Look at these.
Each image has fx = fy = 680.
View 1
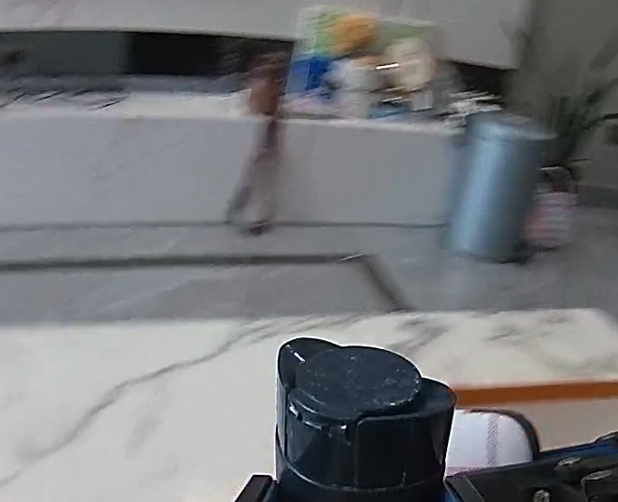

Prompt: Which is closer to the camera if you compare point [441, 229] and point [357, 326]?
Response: Point [357, 326].

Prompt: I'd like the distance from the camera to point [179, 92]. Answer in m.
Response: Looks like 1.94 m.

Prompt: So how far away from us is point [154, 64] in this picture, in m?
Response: I'd estimate 1.91 m.

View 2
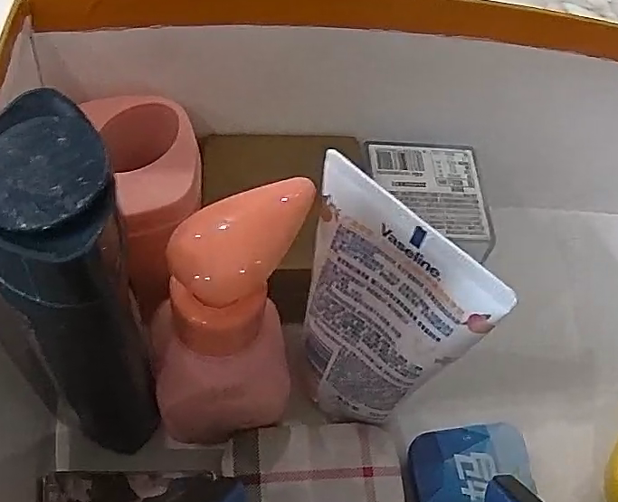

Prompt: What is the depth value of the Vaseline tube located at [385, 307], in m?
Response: Looks like 0.18 m.

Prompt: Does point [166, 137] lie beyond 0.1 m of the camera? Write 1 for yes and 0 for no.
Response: 1

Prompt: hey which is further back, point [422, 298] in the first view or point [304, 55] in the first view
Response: It's point [304, 55] in the first view.

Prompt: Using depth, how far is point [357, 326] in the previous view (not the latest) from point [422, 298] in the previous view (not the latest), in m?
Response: Somewhere around 0.97 m.

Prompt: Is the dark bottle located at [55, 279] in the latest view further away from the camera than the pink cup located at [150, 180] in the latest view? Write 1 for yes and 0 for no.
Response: 0

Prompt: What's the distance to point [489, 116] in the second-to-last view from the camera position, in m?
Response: Roughly 1.85 m.

